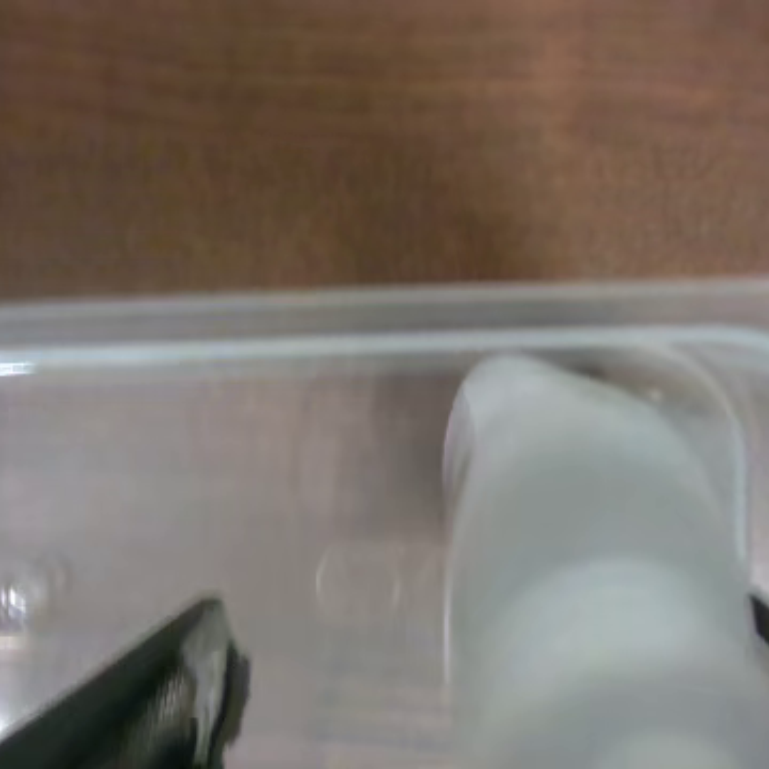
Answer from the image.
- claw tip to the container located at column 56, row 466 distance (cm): 12.3
